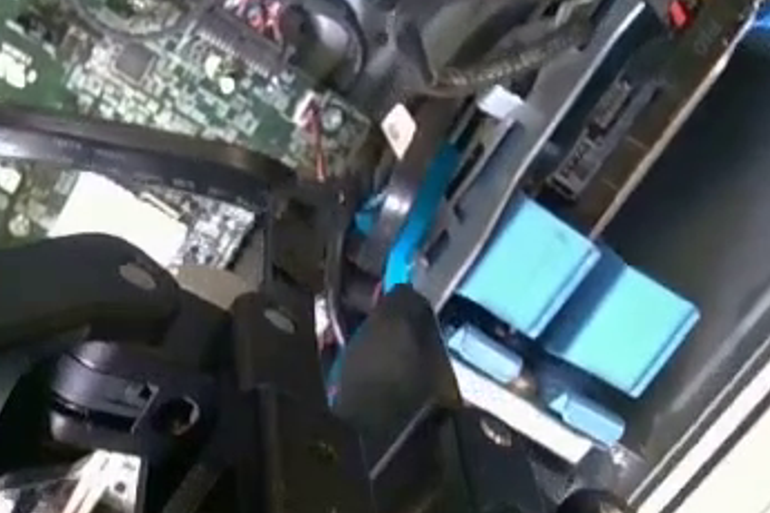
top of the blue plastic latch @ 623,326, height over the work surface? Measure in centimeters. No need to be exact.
It reaches 15 centimetres.

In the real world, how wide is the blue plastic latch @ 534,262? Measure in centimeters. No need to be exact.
It measures about 2 centimetres.

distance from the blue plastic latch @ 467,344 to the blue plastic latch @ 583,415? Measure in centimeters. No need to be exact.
I get 3 centimetres.

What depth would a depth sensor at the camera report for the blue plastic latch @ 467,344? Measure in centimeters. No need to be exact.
About 21 centimetres from the camera.

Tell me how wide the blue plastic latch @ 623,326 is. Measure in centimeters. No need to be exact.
Best guess: 3 centimetres.

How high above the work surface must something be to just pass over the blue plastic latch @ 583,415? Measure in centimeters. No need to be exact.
It reaches 15 centimetres.

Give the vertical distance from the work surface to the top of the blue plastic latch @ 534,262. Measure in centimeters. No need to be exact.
Its top is 15 centimetres up.

